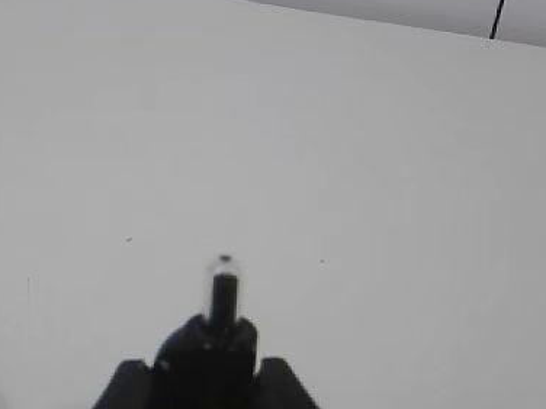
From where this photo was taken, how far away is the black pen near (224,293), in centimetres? 10.8 cm
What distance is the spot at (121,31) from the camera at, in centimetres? 69.0 cm
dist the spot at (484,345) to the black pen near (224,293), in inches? 11.9 in
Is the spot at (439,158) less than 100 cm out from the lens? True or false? true
